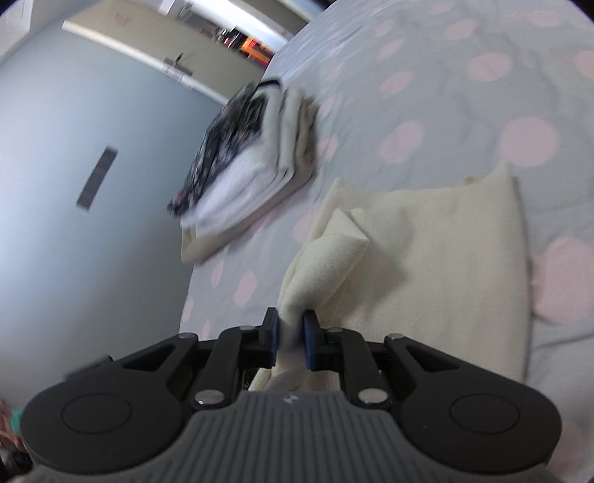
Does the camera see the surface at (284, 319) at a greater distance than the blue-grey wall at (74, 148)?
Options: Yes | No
No
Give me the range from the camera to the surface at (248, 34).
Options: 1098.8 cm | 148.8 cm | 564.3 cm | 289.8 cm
289.8 cm
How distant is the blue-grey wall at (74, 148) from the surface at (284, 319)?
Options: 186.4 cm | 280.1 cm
186.4 cm
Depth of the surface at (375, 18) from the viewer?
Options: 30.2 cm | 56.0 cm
56.0 cm
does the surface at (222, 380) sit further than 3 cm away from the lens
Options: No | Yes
Yes
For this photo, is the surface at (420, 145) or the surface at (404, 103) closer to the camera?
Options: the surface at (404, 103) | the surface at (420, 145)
the surface at (420, 145)
